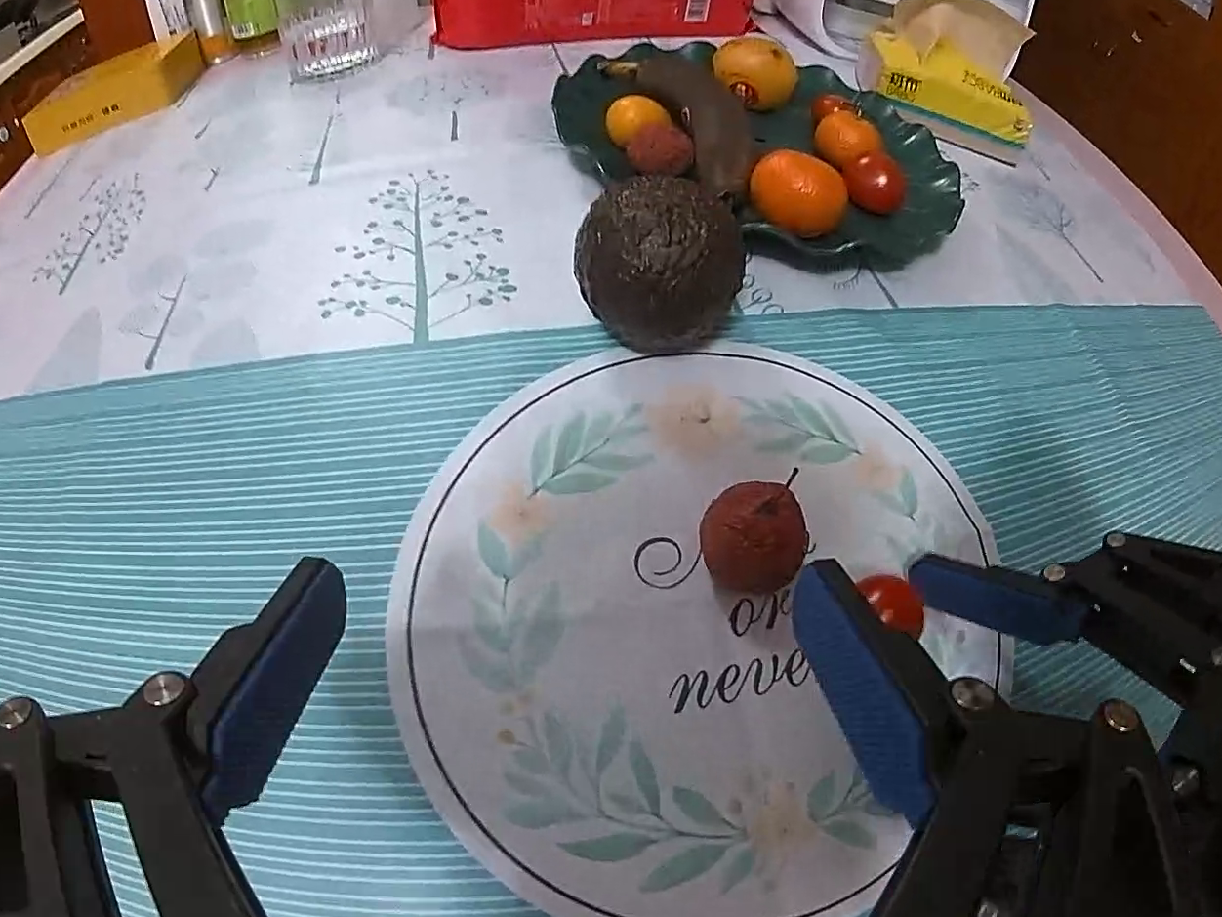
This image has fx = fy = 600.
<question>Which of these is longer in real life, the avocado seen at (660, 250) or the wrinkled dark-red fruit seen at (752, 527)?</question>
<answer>The avocado.</answer>
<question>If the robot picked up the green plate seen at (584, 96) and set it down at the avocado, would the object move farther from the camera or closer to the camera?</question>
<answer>Closer.</answer>
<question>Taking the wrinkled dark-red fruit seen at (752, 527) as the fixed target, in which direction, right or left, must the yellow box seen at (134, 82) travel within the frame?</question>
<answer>Right.</answer>
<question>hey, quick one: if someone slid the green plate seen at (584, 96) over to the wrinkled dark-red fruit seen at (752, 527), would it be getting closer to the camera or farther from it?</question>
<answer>Closer.</answer>
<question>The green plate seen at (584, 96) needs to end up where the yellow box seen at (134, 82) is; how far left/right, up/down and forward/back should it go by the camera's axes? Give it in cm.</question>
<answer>Left: 39.6 cm; up: 10.9 cm; forward: 6.2 cm.</answer>
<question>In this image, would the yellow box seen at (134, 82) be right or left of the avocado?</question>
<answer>Left.</answer>
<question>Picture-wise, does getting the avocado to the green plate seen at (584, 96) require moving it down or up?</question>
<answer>Up.</answer>
